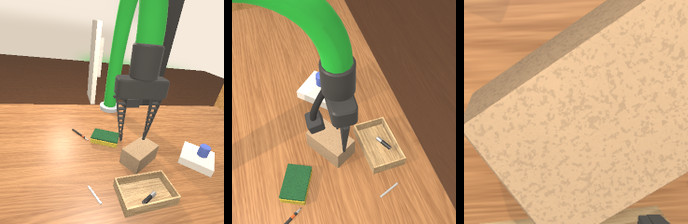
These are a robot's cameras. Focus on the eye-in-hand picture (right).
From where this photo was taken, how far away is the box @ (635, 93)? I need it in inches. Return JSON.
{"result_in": 4.6}

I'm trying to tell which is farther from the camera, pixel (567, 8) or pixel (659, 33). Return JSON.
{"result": "pixel (567, 8)"}

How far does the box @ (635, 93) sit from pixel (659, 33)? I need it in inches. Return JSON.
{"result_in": 0.8}

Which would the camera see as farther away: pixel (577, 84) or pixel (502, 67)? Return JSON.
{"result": "pixel (502, 67)"}

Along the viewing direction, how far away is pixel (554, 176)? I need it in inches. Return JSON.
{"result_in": 4.8}

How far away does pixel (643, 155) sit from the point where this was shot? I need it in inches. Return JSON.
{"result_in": 4.9}

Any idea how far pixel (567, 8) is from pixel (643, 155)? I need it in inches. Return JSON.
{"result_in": 2.9}

